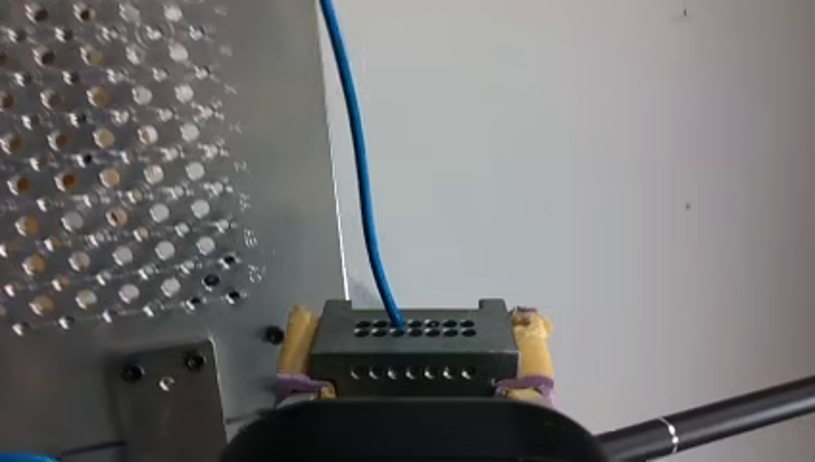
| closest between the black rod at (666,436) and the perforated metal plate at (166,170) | perforated metal plate |
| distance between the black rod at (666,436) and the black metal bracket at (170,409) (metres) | 0.37 |
